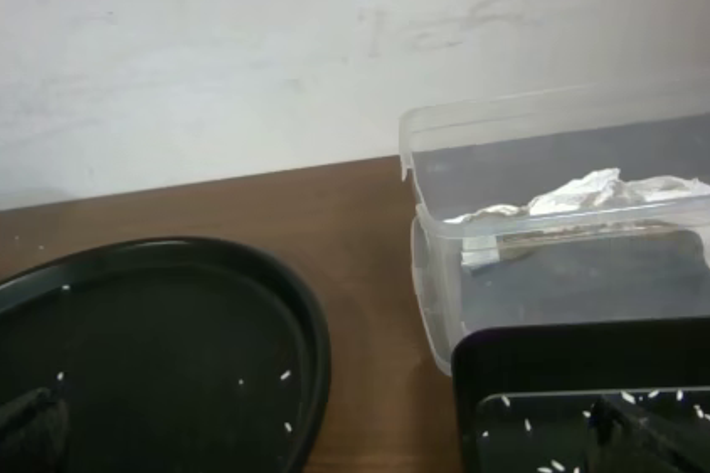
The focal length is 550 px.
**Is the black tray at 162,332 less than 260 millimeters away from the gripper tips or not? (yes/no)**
no

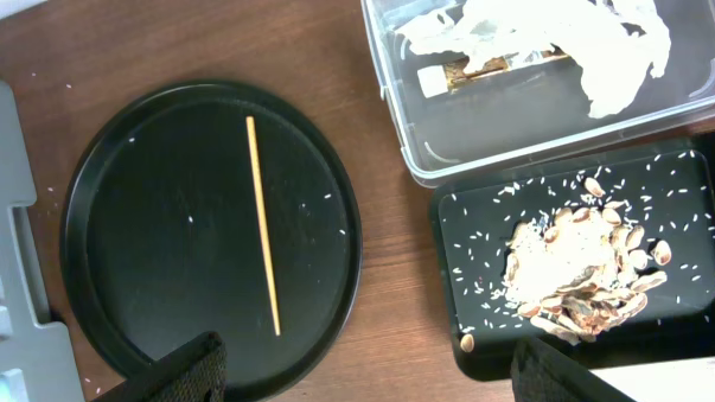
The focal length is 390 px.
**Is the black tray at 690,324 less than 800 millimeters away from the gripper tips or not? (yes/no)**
yes

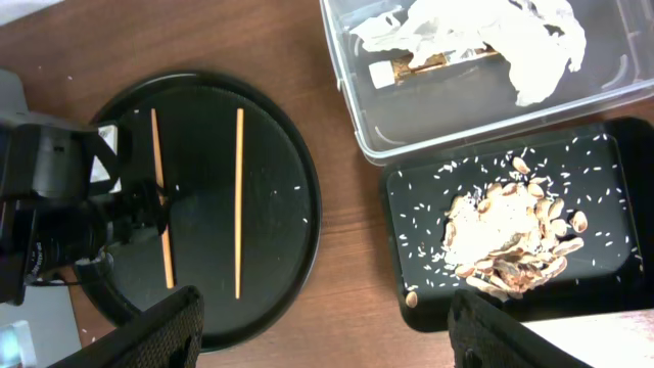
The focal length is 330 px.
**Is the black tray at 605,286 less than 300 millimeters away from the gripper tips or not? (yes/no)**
no

